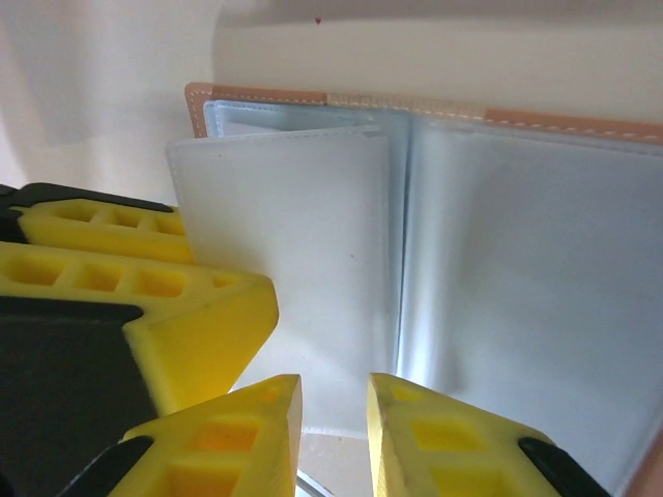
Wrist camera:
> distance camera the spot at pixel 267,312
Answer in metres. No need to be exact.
~0.11 m.
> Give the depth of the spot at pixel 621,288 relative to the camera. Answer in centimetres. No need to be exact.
~8 cm.
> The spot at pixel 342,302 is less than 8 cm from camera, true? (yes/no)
No.
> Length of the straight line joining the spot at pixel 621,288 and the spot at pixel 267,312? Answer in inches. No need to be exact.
~3 in.
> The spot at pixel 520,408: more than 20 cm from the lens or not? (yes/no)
No.
